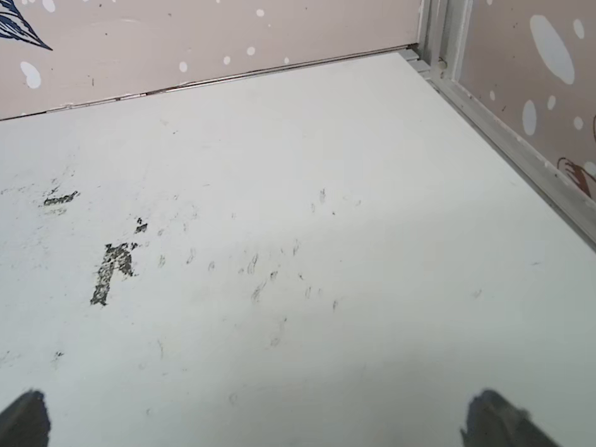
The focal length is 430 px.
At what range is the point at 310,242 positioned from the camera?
10.80 inches

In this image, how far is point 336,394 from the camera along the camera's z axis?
211 millimetres

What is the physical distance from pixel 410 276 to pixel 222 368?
114 mm

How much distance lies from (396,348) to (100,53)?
1.319 feet

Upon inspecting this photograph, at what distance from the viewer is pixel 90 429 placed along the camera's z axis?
20.2cm

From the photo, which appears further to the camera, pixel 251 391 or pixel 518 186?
pixel 518 186

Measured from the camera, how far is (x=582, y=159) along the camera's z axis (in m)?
0.353

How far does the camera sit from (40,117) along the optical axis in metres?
0.401

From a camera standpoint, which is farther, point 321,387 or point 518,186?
point 518,186

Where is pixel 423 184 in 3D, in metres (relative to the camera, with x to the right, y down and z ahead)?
(0.087, -0.028, 0.307)

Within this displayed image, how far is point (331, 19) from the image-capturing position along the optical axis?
45.9 cm

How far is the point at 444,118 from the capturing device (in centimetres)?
36.1

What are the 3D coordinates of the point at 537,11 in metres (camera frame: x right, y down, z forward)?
(0.198, -0.167, 0.356)

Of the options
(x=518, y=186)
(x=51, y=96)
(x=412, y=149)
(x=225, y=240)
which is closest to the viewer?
(x=225, y=240)

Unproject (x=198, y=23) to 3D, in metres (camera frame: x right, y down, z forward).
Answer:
(-0.108, -0.203, 0.431)

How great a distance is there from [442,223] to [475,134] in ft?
0.337

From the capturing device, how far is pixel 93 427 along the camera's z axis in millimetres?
203

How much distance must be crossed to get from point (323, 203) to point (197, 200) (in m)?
0.091

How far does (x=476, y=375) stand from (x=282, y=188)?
0.527 feet

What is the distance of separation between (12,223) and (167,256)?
13.0cm

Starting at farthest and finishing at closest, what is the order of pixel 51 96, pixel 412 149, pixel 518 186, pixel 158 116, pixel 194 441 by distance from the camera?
1. pixel 51 96
2. pixel 158 116
3. pixel 412 149
4. pixel 518 186
5. pixel 194 441

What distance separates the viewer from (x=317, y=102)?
0.391m
